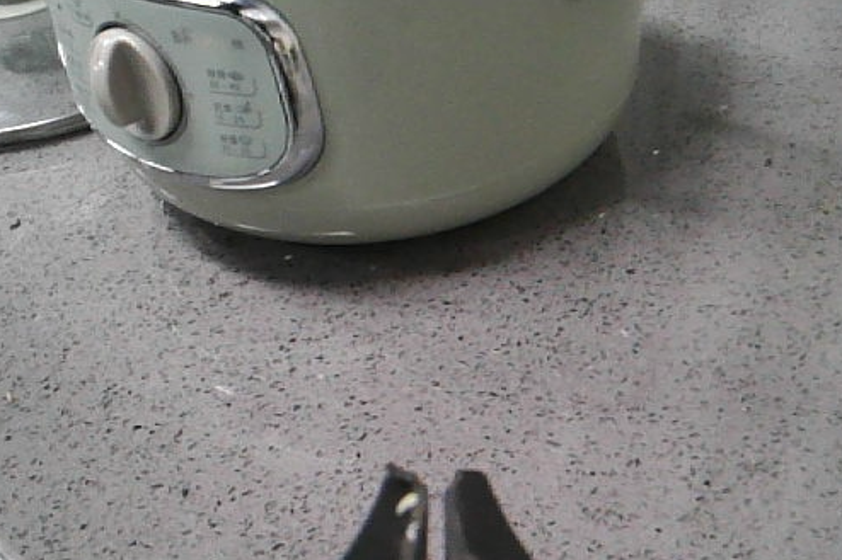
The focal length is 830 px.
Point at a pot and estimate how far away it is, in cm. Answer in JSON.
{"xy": [343, 75], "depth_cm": 26.6}
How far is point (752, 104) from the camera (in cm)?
39.9
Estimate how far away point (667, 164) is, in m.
0.369
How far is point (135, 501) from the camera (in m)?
0.259
